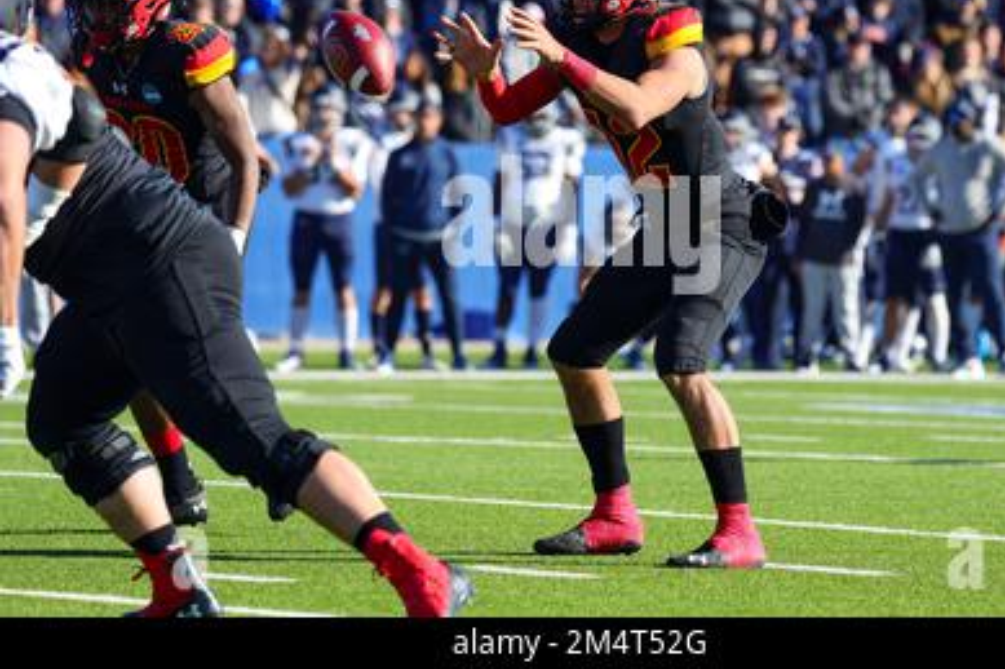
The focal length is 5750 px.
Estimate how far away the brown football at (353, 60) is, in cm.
1826.6
